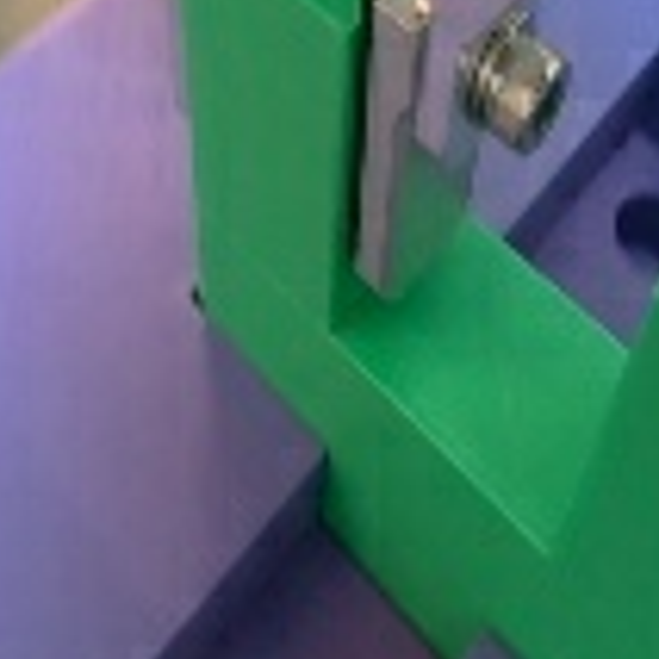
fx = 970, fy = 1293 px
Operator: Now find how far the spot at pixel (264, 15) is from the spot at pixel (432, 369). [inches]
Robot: 1.9 in.
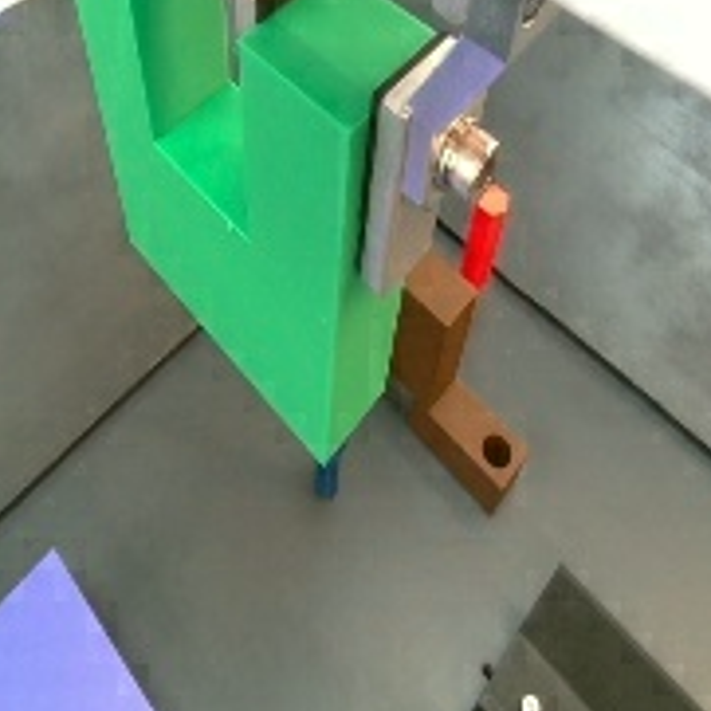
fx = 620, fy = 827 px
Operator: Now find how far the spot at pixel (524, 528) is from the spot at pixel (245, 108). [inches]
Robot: 13.4 in.
